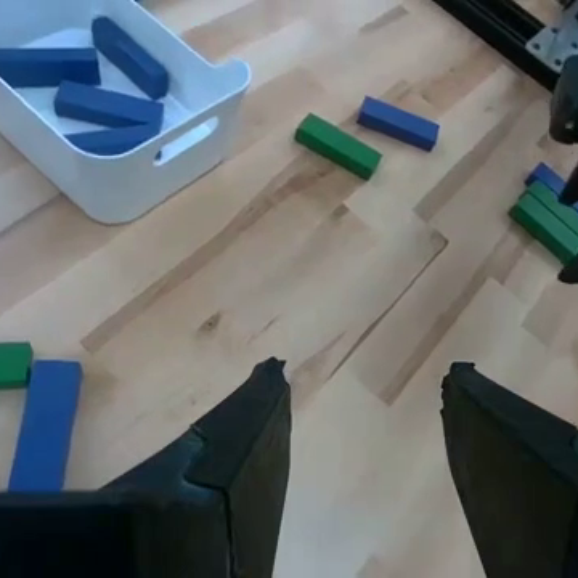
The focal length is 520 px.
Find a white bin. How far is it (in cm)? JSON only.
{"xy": [118, 185], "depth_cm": 32.2}
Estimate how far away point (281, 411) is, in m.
0.09
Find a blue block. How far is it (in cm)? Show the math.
Pixel: (36, 474)
Endpoints: (20, 422), (71, 431)
Span in the image = sqrt((71 - 20)^2 + (431 - 422)^2) = 52 px
Actual span ≈ 2.7 cm
Depth = focal length * actual span / span in the image = 520 * 2.7 / 52 = 27.0 cm
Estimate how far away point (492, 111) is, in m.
0.54
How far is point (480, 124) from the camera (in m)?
0.53
